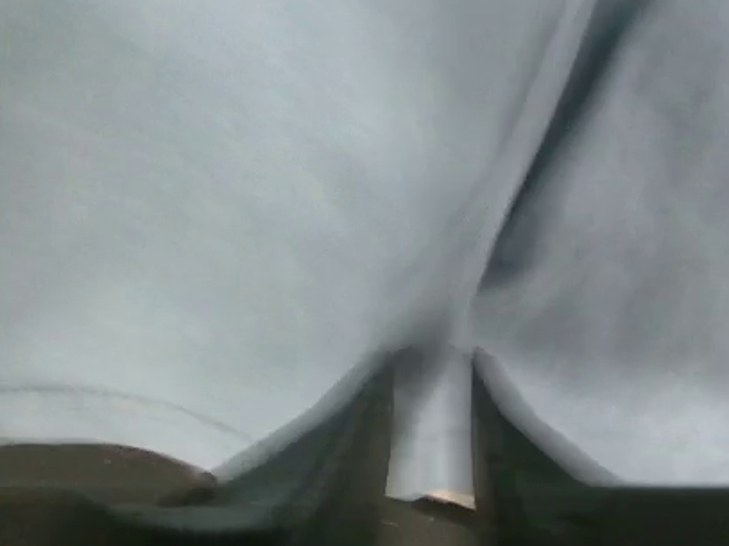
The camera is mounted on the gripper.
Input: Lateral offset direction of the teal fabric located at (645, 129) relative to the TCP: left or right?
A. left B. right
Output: B. right
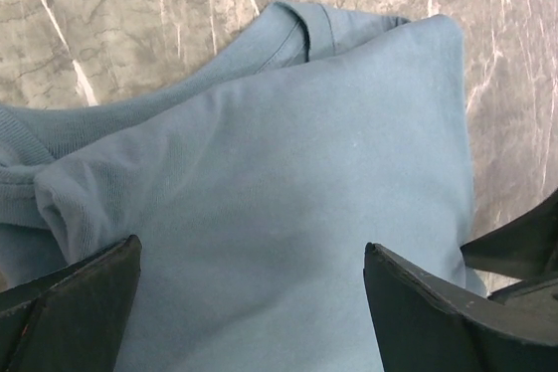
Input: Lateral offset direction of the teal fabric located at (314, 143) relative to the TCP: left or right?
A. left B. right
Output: B. right
